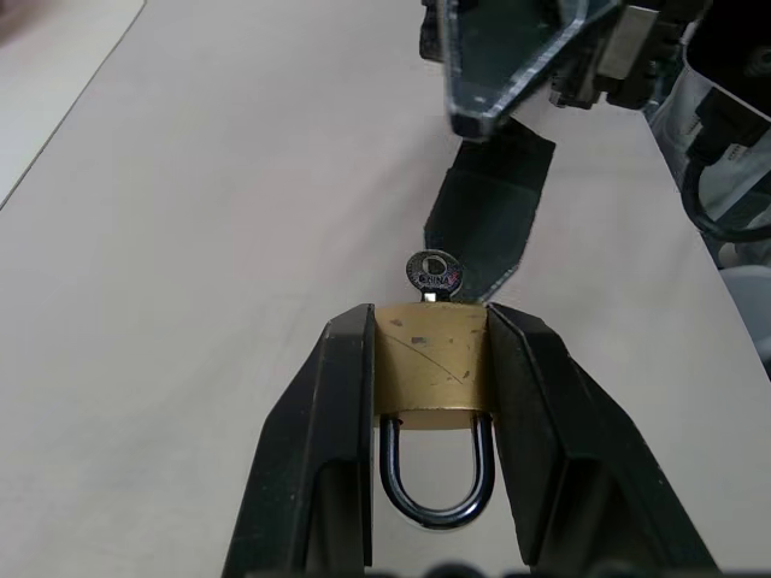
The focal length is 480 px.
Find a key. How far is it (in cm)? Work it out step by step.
Location: (433, 272)
Endpoints: (407, 275), (461, 275)
Size in the image = 461 − 407 = 54 px
True size ≈ 1.2 cm
Depth = focal length × true size ÷ size in the image = 480 × 1.2 ÷ 54 = 10.7 cm
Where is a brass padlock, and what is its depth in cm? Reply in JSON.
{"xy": [430, 357], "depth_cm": 8.8}
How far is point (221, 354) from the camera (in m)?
0.203
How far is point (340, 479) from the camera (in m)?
0.061
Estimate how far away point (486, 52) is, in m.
0.078
